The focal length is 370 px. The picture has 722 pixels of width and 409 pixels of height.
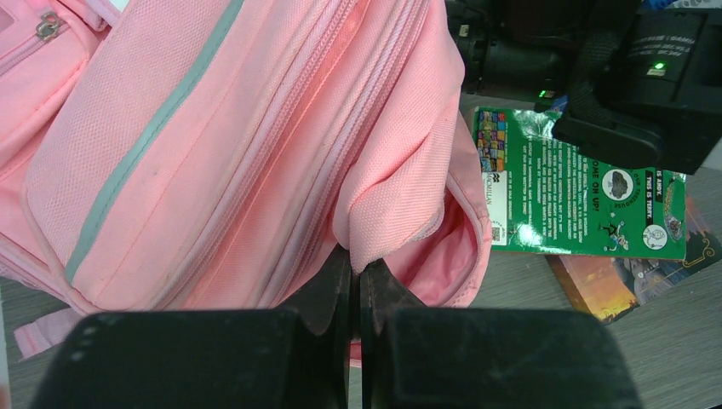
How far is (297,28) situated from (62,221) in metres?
0.122

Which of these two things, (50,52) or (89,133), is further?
(50,52)

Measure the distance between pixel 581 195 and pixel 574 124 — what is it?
15.0cm

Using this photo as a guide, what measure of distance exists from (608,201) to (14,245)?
1.406ft

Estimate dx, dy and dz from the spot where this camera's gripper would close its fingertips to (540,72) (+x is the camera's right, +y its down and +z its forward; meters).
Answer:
(0.105, -0.094, 0.058)

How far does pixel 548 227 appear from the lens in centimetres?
32.2

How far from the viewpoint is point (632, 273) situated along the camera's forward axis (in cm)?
34.0

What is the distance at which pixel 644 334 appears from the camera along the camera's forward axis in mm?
360

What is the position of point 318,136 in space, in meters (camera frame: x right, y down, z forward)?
(-0.016, -0.026, 0.140)

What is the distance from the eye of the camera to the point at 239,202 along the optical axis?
0.483ft

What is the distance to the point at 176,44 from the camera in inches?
5.79

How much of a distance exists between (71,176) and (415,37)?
0.144m

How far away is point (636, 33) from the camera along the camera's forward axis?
0.187 meters

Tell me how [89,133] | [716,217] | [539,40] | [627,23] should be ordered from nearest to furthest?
[89,133] → [627,23] → [539,40] → [716,217]

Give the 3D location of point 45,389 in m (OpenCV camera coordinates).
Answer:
(-0.026, 0.015, 0.030)

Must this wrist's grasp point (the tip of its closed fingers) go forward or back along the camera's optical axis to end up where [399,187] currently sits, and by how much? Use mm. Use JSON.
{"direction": "back", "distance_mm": 28}

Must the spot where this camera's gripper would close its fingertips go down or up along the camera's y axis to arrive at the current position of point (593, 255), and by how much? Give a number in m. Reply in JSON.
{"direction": "down", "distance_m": 0.026}

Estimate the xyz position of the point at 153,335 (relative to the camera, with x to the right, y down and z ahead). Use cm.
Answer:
(-1.9, 1.2, 3.3)

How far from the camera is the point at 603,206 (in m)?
0.326

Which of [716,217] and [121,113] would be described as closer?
[121,113]

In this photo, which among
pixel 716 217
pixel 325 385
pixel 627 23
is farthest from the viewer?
pixel 716 217

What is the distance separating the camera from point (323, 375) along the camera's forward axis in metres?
0.054

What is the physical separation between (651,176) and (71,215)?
0.423 m

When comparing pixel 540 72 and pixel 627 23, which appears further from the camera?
pixel 540 72

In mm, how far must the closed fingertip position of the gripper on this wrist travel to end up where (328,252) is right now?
10

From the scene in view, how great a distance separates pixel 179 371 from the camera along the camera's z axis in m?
0.031
